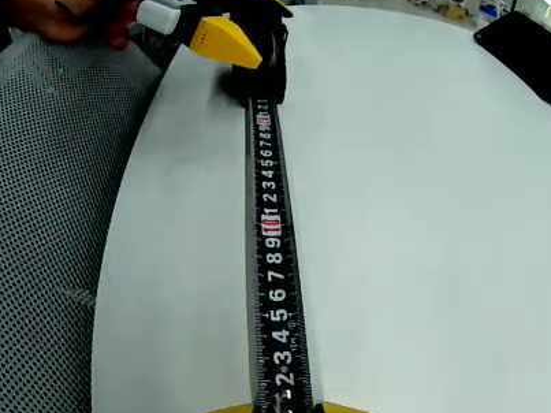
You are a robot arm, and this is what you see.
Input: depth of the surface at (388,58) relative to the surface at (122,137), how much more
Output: Approximately 5.5 cm.
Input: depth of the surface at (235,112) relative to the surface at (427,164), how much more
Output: Approximately 4.4 cm.
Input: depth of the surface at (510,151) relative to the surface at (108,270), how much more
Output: Approximately 5.1 cm.
